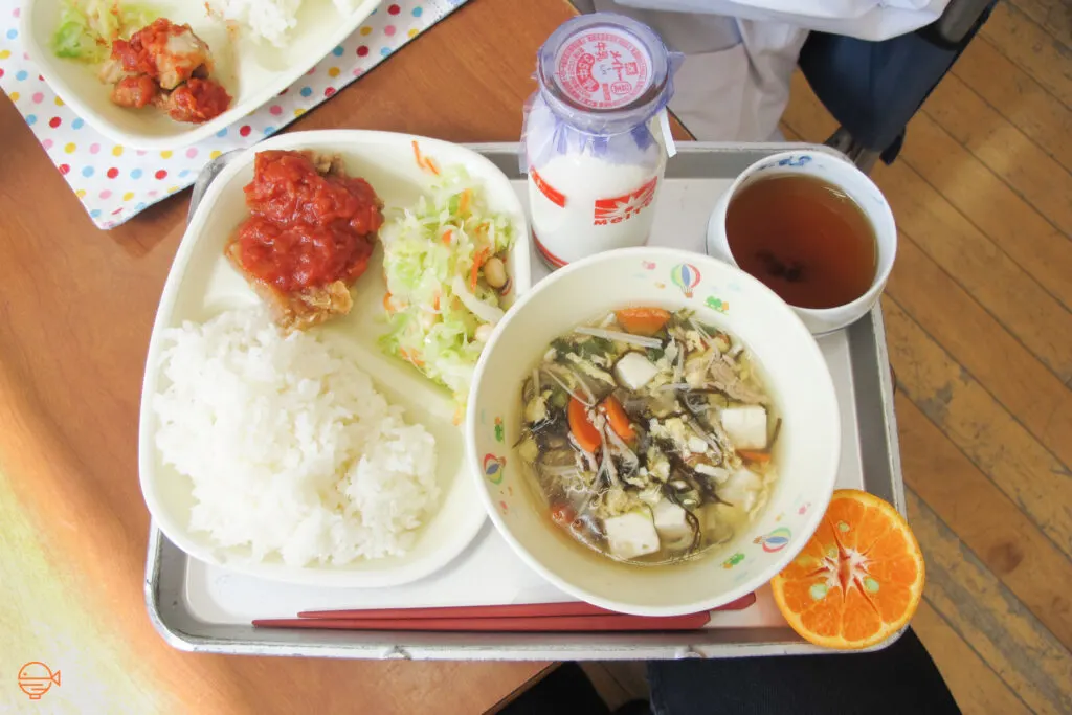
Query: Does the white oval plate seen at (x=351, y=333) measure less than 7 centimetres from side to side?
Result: No
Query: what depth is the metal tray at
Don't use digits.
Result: Forty-one centimetres
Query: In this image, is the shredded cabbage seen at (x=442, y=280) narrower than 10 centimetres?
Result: Yes
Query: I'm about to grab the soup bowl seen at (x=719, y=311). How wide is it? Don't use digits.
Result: Fourteen centimetres
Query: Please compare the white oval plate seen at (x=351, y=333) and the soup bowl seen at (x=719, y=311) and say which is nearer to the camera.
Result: The soup bowl
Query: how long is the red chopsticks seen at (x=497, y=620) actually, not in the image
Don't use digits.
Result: Twenty-one centimetres
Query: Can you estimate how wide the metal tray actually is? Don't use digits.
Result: Thirty-two centimetres
